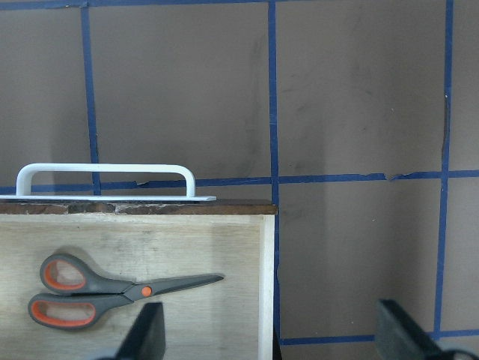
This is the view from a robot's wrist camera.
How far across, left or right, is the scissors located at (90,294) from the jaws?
The arm's lateral step to align the jaws with the scissors located at (90,294) is 17.0 centimeters to the left.

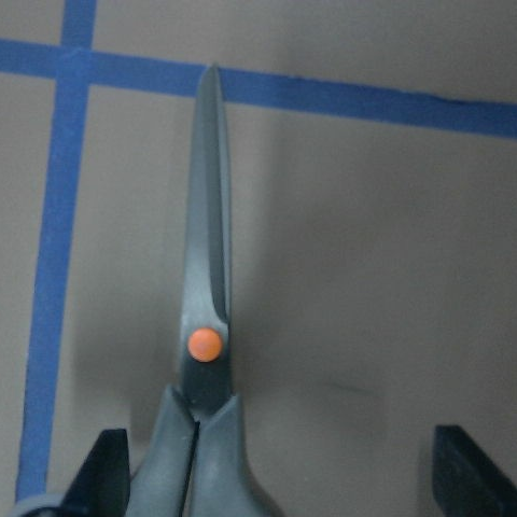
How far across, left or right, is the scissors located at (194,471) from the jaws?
The arm's lateral step to align the jaws with the scissors located at (194,471) is 2.6 centimeters to the left.

